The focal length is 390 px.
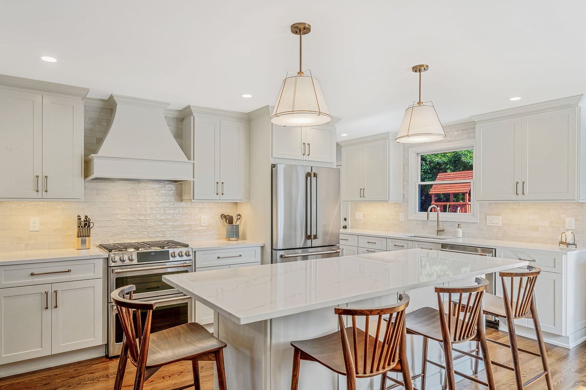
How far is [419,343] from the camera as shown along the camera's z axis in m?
2.50

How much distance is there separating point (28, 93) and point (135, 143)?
0.90m

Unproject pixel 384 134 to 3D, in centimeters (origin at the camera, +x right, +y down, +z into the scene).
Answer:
(126, -83, 532)

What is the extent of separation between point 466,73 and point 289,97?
161 centimetres

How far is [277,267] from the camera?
2.52m

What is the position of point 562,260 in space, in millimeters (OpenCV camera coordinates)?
(2391, 580, 3428)

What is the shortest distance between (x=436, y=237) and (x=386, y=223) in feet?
3.70

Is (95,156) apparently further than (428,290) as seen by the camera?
Yes

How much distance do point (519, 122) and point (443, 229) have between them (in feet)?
5.17

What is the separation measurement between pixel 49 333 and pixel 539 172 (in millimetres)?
4571

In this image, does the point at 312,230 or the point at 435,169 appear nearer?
the point at 312,230

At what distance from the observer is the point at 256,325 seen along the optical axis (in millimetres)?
1854

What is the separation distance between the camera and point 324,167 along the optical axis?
4.37 m

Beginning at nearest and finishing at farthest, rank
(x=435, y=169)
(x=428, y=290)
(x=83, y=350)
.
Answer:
(x=428, y=290) < (x=83, y=350) < (x=435, y=169)

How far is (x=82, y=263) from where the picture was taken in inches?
124

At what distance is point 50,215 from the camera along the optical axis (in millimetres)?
3549

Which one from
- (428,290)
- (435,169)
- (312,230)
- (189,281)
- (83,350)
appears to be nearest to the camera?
(189,281)

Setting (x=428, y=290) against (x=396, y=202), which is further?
(x=396, y=202)

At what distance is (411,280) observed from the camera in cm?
207

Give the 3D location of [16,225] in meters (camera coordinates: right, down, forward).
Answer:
(-2.43, 0.27, 3.39)

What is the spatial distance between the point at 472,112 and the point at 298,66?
2.32 metres

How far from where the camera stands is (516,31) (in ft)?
7.36

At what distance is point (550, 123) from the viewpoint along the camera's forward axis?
372cm
